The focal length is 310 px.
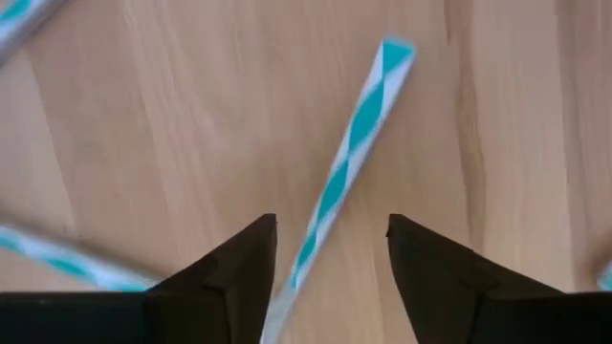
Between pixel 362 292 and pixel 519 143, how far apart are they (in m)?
0.101

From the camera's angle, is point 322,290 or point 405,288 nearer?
point 405,288

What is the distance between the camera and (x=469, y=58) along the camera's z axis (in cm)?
13.5

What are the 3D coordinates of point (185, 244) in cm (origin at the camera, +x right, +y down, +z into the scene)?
(-6.0, 3.4, 15.0)

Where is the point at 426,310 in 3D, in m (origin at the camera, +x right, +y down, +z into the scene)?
(0.031, 0.035, 0.080)

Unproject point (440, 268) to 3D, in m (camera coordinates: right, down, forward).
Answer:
(0.031, 0.022, 0.072)

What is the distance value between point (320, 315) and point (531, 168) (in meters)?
0.122

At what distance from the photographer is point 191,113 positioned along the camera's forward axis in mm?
141

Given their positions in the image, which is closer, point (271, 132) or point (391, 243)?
point (391, 243)

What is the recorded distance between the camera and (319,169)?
5.64 inches

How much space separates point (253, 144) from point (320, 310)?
0.287 feet

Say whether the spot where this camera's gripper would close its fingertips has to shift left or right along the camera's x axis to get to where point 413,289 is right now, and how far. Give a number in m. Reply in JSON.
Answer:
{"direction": "right", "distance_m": 0.020}

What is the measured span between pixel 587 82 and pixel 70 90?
0.762 feet

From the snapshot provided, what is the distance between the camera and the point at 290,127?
0.462 feet

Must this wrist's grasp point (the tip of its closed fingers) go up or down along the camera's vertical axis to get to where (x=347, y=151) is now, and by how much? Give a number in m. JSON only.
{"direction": "up", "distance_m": 0.030}

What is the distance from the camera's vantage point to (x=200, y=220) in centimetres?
14.8

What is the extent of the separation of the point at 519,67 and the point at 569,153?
4.6 cm

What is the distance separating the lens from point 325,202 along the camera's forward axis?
146 mm

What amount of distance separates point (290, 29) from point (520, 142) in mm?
115

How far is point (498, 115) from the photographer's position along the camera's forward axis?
0.138 metres

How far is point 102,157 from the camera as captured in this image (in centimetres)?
14.5

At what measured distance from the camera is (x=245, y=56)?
0.137m

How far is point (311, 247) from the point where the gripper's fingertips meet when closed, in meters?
0.043

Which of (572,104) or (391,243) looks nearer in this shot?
(391,243)

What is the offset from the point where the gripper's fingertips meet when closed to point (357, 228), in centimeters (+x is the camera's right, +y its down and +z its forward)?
(1.3, 0.6, 3.8)
